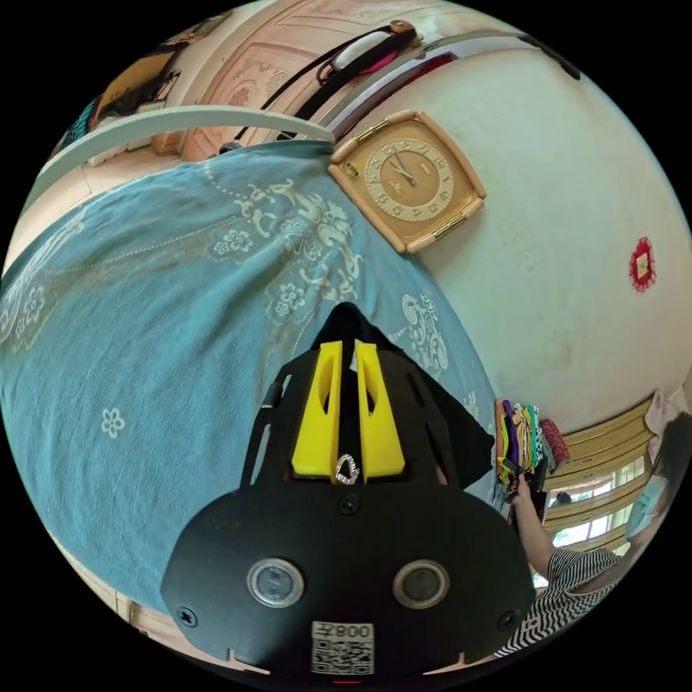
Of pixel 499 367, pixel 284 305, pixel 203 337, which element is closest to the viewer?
pixel 203 337

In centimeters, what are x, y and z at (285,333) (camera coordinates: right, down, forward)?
(-9.3, -2.7, 29.1)

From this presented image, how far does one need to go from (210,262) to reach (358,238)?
42.0 centimetres

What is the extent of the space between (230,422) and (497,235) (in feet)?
3.546

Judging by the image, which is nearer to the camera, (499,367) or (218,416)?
(218,416)

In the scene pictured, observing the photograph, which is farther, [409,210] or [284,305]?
[409,210]

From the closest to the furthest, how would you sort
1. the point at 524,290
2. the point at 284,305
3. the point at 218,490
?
1. the point at 218,490
2. the point at 284,305
3. the point at 524,290

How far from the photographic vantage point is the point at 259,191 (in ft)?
1.071

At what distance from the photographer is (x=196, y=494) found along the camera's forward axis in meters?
0.144

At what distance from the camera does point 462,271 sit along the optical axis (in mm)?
848

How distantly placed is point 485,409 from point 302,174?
136.8cm

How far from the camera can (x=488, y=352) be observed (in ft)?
3.649

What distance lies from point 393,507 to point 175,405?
229 mm

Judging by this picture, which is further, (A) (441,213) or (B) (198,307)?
(A) (441,213)

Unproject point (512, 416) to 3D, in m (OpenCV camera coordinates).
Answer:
(1.126, 0.443, 1.086)

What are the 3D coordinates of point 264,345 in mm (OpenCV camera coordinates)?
(-114, -8, 261)

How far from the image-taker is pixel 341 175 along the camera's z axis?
1.789 feet

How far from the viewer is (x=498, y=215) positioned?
0.590 metres

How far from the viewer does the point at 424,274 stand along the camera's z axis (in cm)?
82.9

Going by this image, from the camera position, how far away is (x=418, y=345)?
58.1cm

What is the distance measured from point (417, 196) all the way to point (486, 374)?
3.991ft

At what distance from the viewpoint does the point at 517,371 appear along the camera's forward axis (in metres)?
1.120

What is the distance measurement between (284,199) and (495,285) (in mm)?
985
